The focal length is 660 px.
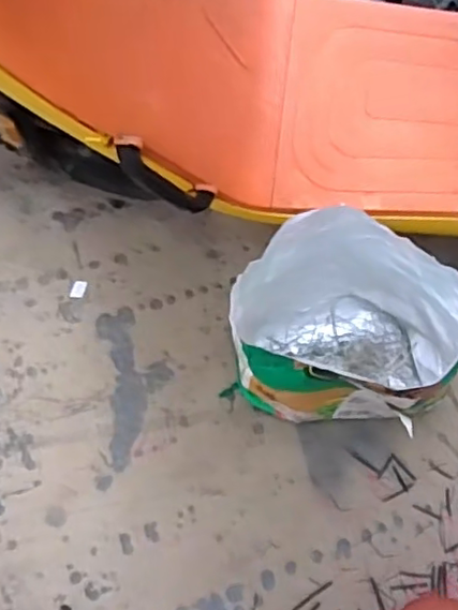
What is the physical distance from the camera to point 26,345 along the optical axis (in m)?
0.969

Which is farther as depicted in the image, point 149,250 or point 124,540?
point 149,250

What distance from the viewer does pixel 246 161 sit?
734 mm

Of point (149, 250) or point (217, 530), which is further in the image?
point (149, 250)

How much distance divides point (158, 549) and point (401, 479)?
303 mm

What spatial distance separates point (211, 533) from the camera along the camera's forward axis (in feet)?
2.608

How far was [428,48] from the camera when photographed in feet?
2.405

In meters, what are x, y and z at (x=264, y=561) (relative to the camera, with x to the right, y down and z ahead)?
(0.045, 0.301, 0.768)

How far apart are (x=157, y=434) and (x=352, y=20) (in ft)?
1.838

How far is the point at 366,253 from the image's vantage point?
75.2 centimetres

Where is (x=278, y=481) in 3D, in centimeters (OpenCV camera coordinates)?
(6.5, 22.1, 81.7)

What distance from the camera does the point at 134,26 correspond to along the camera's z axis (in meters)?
0.542

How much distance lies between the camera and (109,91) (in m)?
0.551

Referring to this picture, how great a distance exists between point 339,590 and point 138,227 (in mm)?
598

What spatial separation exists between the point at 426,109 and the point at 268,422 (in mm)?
433

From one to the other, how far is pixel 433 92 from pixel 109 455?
59.0 centimetres

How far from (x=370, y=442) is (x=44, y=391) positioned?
1.421 ft

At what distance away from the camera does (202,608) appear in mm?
754

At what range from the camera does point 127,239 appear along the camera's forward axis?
103.7 centimetres

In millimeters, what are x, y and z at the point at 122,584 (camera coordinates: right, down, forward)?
(-116, 323, 785)
